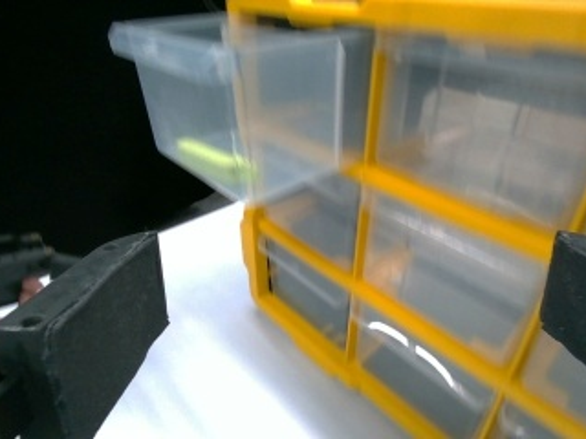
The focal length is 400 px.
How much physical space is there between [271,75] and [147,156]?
1.465 metres

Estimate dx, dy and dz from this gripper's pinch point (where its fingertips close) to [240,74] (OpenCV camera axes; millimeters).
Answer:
(-38, -70, 64)

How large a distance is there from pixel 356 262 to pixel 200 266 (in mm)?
276

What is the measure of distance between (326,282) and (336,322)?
48 mm

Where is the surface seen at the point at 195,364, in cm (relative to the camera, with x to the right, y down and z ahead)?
(-9.3, 13.9, 38.5)

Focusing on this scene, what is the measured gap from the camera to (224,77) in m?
0.175

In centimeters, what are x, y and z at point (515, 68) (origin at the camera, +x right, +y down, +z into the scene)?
(10.1, -6.9, 17.4)

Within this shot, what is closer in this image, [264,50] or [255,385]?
[264,50]

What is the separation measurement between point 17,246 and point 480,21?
0.368 meters

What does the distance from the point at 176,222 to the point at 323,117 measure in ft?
5.408

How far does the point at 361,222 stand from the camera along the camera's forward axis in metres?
0.281

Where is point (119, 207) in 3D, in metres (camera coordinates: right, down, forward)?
(-0.659, -0.046, 1.561)

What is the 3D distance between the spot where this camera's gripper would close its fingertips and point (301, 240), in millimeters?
234

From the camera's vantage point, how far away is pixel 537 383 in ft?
0.698

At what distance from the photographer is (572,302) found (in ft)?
0.260

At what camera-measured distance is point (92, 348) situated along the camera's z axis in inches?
2.76

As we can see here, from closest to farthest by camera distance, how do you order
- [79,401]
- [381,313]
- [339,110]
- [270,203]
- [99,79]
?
[79,401] < [339,110] < [381,313] < [270,203] < [99,79]

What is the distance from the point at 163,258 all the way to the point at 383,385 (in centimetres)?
32.8

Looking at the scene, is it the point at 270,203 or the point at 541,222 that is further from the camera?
the point at 270,203

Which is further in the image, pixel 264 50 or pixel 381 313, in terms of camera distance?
pixel 381 313

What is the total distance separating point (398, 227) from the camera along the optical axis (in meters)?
0.259

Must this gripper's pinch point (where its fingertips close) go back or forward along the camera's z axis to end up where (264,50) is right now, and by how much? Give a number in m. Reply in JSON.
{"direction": "forward", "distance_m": 0.067}

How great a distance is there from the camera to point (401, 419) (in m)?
0.310

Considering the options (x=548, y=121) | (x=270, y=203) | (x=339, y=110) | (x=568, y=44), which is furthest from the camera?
(x=270, y=203)

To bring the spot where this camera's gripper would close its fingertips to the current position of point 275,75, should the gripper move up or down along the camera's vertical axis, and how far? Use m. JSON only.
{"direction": "up", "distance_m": 0.074}

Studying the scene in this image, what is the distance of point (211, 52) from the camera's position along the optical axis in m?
0.173

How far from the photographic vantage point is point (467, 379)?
24.5 cm
